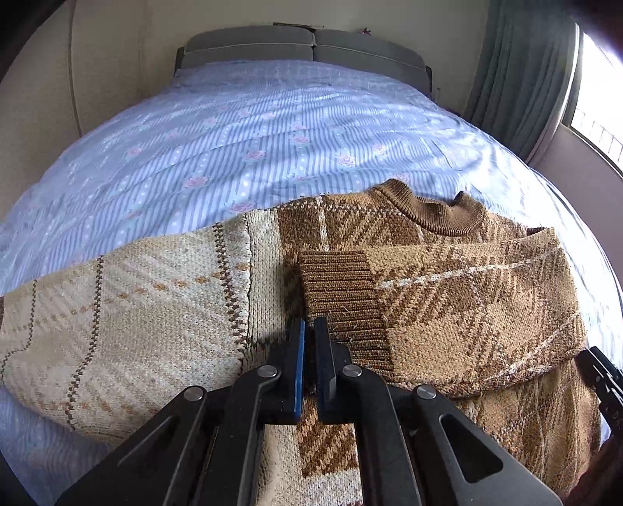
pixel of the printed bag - not in frame
point 424,343 z-depth - 4.9 inches
Euclidean point 260,264–point 359,279 - 2.5 inches
brown plaid knitted sweater (x, y) - 448,304
